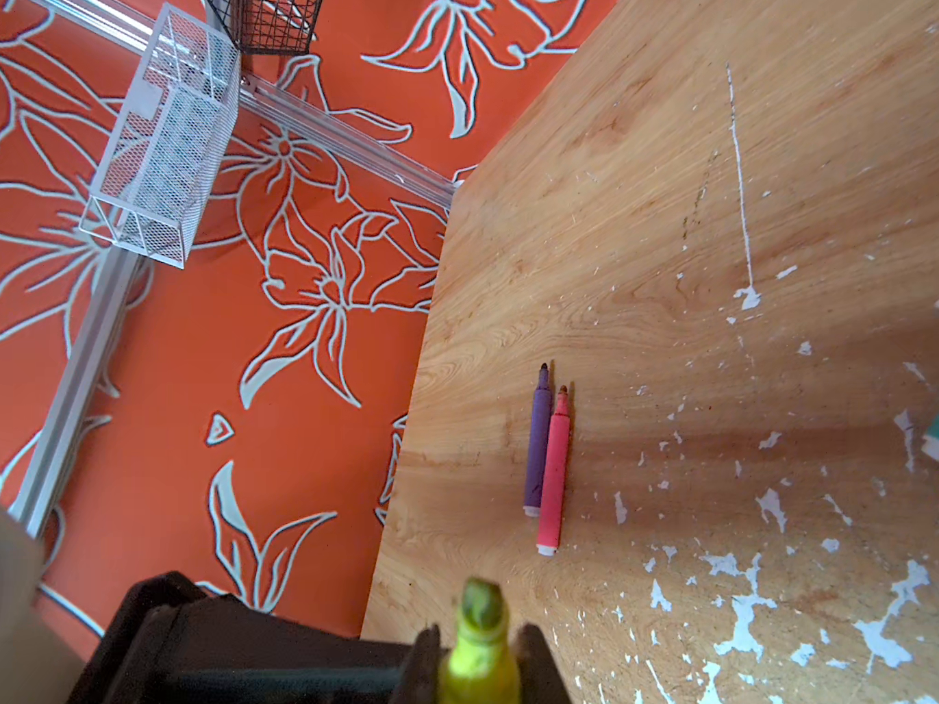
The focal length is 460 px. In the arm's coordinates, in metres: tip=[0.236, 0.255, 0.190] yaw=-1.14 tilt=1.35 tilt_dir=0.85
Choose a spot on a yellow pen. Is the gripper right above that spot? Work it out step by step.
Yellow pen: pixel (479, 700)
Spot straight below the gripper: (904, 685)
Error right in the image ≈ 0.019 m, ignoring height (the point only appears left of the landing spot because of the viewpoint)
Error up in the image ≈ -0.010 m
Image right, in the arm's axes = (cos(yaw), sin(yaw)) = (cos(-1.14), sin(-1.14)) = (0.418, -0.909)
Image up, in the arm's axes = (-sin(yaw), cos(yaw)) = (0.909, 0.418)
Move = error right × image right + error up × image up = 0.019 × (0.418, -0.909) + (-0.010) × (0.909, 0.418) = (-0.001, -0.021) m
New position = tip + move = (0.236, 0.255) + (-0.001, -0.021) = (0.235, 0.234) m
Length of the move = √((-0.001)² + (-0.021)²) = 0.021 m
Lined up (within 0.02 m)? 0.021 ≥ 0.02, so no
